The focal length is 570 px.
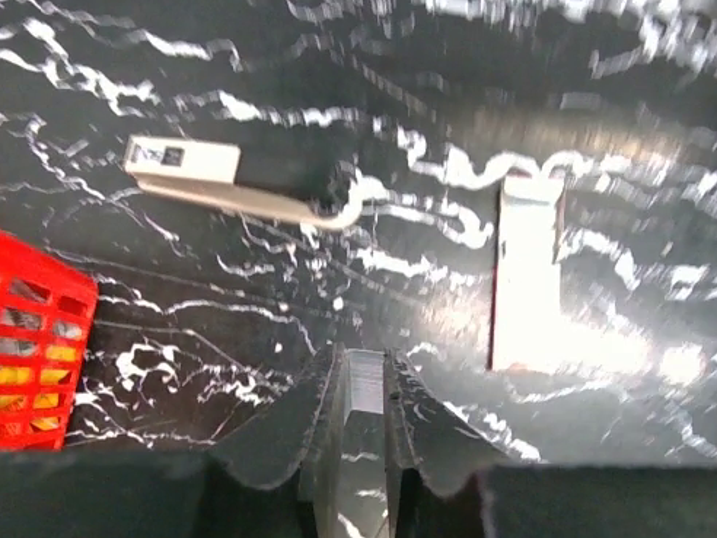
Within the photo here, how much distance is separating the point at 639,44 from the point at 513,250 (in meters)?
0.173

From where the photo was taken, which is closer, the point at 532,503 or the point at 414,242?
the point at 532,503

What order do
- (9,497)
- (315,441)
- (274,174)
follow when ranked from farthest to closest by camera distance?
(274,174) > (315,441) > (9,497)

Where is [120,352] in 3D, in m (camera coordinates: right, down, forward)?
(-0.160, 0.056, 0.381)

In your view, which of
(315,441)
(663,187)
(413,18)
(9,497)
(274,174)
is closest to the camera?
(9,497)

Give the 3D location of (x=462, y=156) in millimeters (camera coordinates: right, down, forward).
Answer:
(70, -76, 386)

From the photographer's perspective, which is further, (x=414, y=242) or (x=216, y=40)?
(x=216, y=40)

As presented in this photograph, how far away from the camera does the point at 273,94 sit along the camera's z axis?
0.402 meters

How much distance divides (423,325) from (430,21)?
21.4 centimetres

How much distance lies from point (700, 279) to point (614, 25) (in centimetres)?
18.4

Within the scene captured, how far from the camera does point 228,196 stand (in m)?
0.367

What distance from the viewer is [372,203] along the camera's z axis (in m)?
0.385

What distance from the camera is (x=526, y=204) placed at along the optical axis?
14.69 inches

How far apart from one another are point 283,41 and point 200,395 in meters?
0.252

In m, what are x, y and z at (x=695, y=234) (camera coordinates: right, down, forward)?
(0.222, -0.023, 0.367)

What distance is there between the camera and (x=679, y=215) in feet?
1.214

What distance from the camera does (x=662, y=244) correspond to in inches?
14.48

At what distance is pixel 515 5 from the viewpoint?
0.401 meters

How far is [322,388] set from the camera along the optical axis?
0.116 m

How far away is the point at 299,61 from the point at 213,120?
73 mm

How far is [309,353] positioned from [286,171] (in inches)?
4.70

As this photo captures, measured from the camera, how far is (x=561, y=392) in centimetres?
35.7

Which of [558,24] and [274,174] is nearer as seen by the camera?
[274,174]
